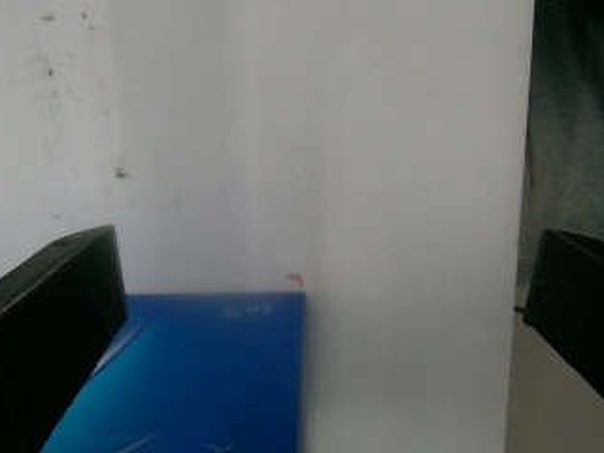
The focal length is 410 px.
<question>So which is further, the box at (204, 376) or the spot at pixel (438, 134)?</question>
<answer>the spot at pixel (438, 134)</answer>
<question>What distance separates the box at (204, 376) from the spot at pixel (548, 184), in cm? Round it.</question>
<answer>~32 cm</answer>
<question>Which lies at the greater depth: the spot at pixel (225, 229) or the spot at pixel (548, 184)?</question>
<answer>the spot at pixel (548, 184)</answer>
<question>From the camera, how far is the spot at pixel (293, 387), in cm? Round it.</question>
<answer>~18 cm</answer>
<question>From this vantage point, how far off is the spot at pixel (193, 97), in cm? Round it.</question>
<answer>~25 cm</answer>
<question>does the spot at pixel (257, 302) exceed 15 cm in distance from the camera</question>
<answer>yes</answer>
